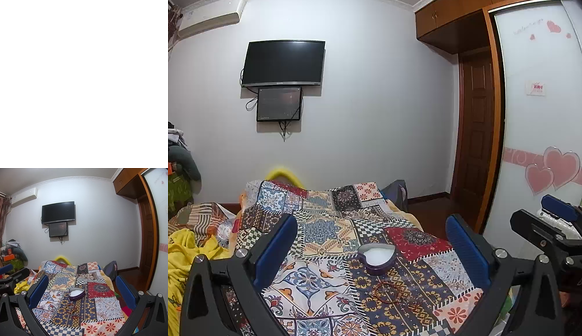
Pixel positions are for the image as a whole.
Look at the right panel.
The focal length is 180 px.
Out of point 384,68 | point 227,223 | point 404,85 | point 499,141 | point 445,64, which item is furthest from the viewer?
point 445,64

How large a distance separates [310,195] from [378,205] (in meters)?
0.38

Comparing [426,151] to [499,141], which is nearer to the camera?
[499,141]

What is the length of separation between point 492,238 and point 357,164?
4.566 feet

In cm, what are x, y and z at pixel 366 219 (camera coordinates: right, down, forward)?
(-3.8, 23.1, 78.2)

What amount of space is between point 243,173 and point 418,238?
1.54 meters

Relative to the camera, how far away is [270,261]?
72 mm

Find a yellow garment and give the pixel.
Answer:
[172, 264]

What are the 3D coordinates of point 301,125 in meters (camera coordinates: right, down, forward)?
(-0.637, -0.371, 1.432)

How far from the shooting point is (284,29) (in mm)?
1113

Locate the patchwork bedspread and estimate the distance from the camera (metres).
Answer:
(319, 282), 0.319 metres

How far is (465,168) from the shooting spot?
6.644 ft

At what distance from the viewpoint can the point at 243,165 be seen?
4.191 feet

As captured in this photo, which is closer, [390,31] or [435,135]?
[390,31]

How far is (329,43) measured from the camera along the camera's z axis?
1334 mm

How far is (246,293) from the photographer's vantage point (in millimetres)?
41

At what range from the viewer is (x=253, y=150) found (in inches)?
50.91

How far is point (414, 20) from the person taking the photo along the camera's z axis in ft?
5.22

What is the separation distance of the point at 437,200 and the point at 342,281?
6.935 ft
